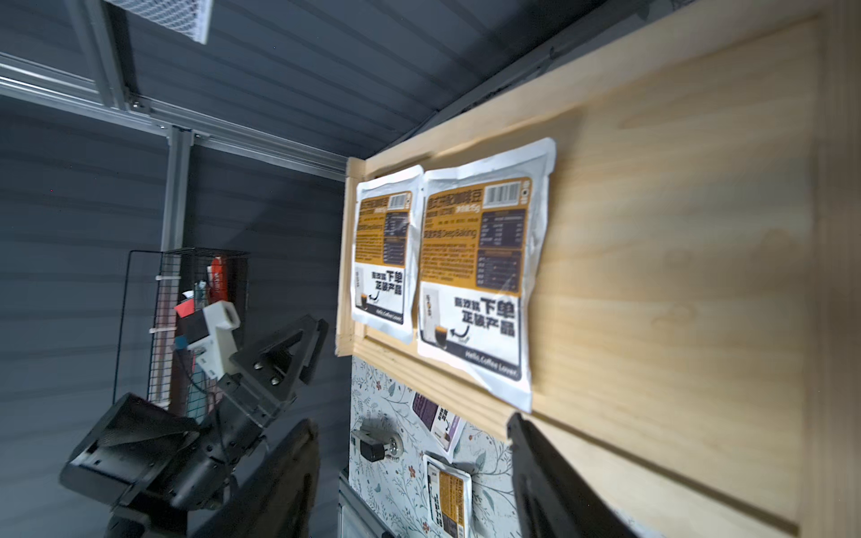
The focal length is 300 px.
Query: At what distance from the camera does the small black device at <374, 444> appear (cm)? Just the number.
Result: 55.1
